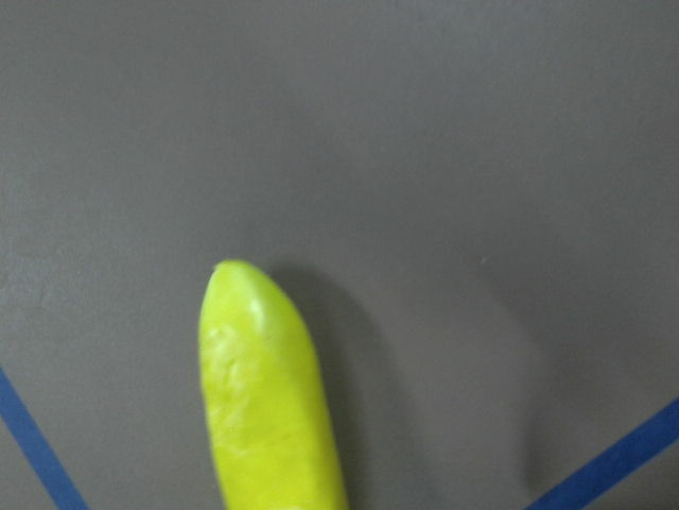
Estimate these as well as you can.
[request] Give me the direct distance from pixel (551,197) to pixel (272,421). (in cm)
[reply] Around 12.1 cm
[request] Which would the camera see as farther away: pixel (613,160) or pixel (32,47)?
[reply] Pixel (32,47)
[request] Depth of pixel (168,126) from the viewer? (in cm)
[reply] Around 19.3 cm
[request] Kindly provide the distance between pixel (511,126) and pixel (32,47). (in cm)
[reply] Around 19.6 cm
